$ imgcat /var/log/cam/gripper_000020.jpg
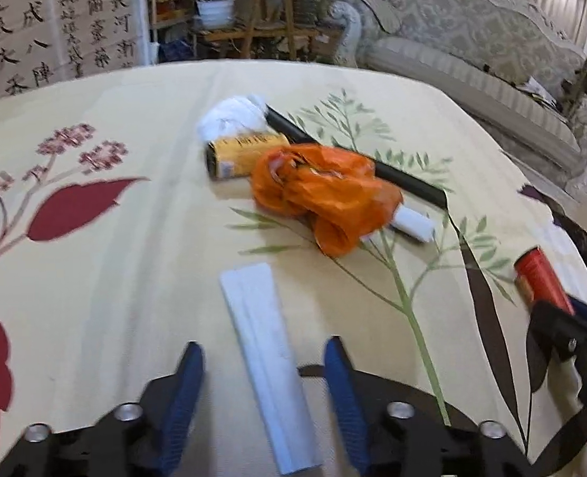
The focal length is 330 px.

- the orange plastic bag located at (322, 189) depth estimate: 0.13 metres
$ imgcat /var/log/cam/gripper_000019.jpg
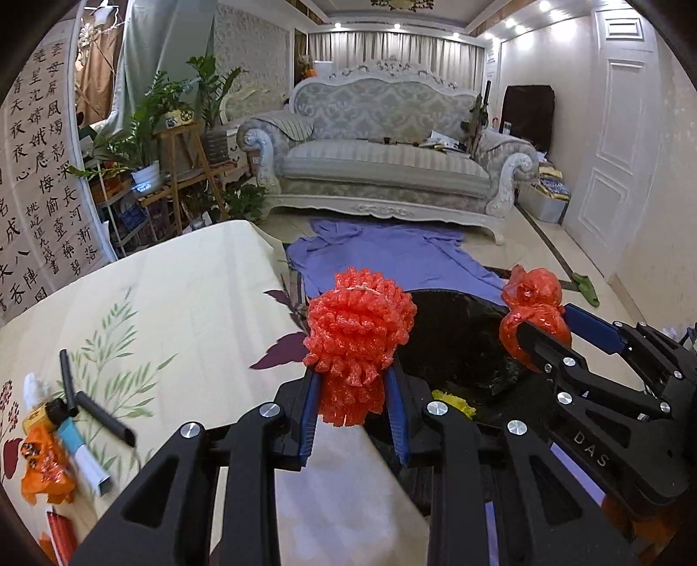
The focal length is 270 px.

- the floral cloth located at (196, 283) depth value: 0.25 metres
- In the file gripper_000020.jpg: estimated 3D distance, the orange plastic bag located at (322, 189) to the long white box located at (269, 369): 0.07 metres
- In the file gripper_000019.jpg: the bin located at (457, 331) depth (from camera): 0.35 metres
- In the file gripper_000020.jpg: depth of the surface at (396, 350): 0.13 metres
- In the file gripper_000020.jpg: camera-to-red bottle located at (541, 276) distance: 0.15 metres
